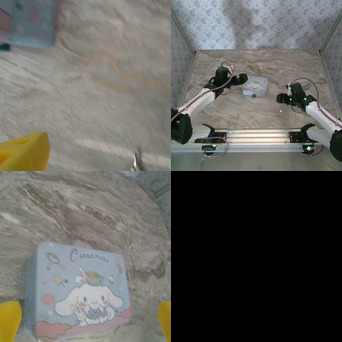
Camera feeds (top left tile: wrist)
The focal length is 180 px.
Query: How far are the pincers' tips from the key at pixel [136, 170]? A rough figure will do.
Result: 9 cm
